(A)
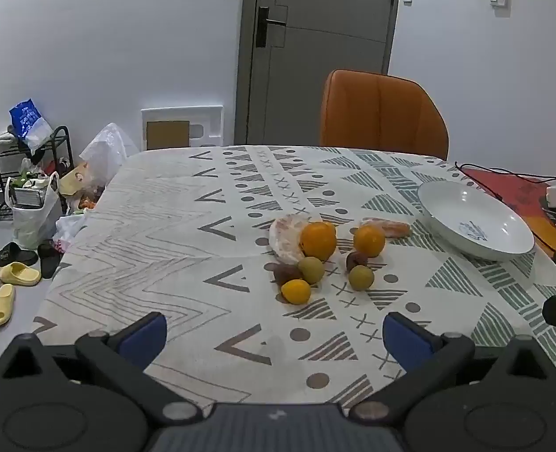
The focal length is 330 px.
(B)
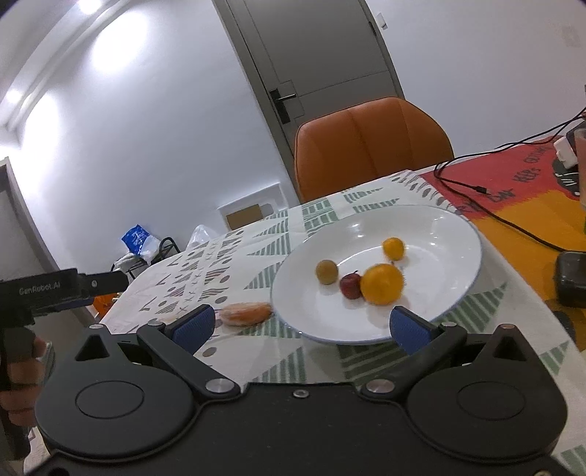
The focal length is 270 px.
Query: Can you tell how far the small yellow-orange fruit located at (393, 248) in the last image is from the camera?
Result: 27.7 cm
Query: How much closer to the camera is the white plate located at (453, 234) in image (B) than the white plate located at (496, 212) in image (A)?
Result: 23.0 cm
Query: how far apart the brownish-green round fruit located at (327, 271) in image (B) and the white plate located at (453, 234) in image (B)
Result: 13.7 cm
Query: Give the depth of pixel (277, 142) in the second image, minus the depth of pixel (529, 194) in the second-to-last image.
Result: 98.2 cm
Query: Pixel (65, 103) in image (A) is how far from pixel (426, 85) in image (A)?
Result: 195.8 cm
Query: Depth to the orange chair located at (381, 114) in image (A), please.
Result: 95.2 cm
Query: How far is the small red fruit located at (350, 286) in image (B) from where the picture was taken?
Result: 25.2 cm
